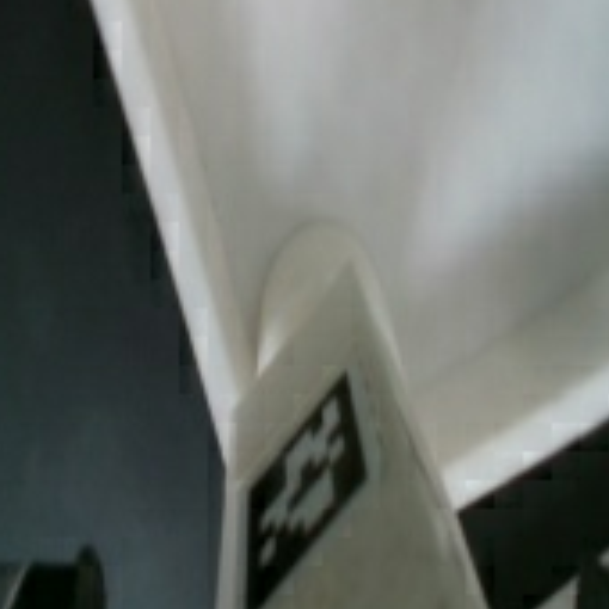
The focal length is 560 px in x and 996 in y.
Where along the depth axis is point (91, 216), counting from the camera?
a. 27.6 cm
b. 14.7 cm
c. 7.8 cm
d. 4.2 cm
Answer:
b.
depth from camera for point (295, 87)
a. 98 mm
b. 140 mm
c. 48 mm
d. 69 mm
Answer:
b.
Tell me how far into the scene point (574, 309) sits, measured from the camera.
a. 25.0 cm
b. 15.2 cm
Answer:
b.
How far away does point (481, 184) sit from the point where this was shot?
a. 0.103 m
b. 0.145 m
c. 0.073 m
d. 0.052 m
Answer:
b.
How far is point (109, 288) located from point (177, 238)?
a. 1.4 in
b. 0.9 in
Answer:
a.
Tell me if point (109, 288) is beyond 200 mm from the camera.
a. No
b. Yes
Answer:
a.
